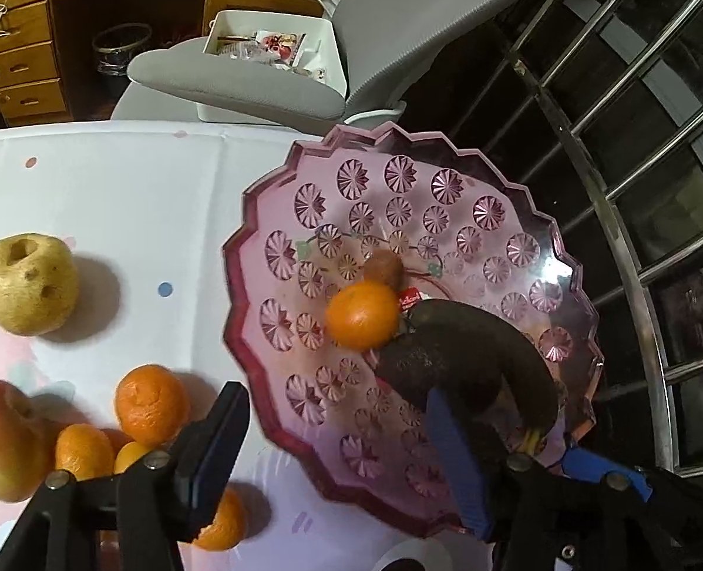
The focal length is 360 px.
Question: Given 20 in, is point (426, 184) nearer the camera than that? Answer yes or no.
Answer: Yes.

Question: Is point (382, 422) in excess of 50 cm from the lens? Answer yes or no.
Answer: No.

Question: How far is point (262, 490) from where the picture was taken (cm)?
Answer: 19.1 cm.

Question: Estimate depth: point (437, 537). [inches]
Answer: 8.2 in.

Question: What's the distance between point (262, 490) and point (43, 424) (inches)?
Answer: 5.5 in.

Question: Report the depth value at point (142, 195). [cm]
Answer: 24.4 cm.

